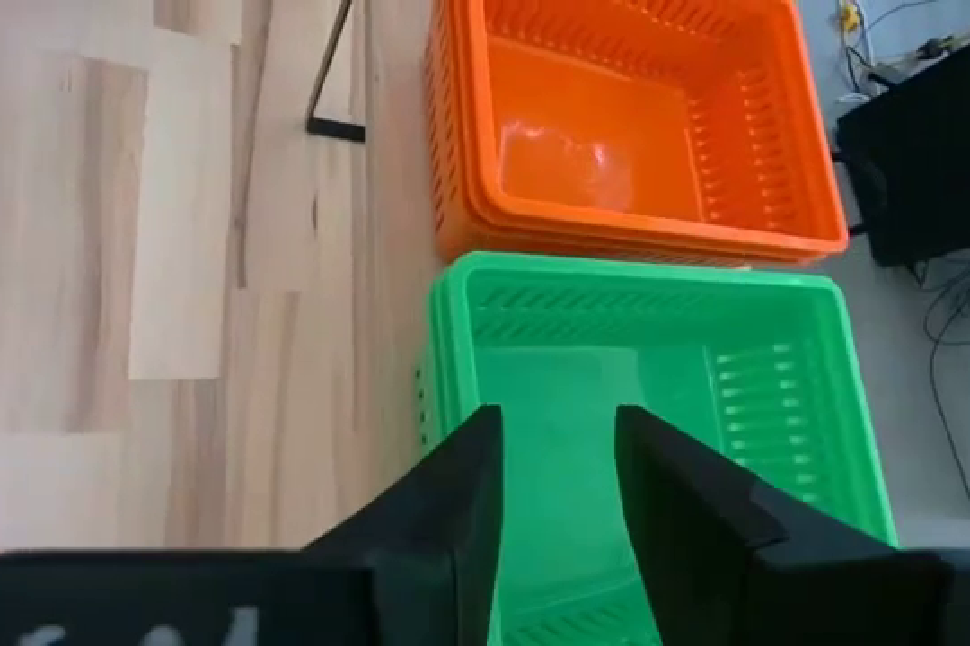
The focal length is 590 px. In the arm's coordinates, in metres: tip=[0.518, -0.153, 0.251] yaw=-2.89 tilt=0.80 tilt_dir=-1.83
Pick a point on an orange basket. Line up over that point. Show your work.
Orange basket: pixel (629, 140)
Going straight down, the gripper lands at: (330, 488)
Error right in the picture ≈ 0.185 m
Error up in the picture ≈ 0.257 m
Picture right, in the arm's axes = (cos(yaw), sin(yaw)) = (cos(-2.89), sin(-2.89)) = (-0.969, -0.249)
Picture up, in the arm's axes = (-sin(yaw), cos(yaw)) = (0.249, -0.969)
Move = error right × picture right + error up × picture up = 0.185 × (-0.969, -0.249) + 0.257 × (0.249, -0.969) = (-0.115, -0.295) m
Goal = tip + move = (0.518, -0.153) + (-0.115, -0.295) = (0.403, -0.448) m
Distance to move = √((-0.115)² + (-0.295)²) = 0.317 m
Lined up to begin with (within 0.02 m)? 0.317 ≥ 0.02, so no
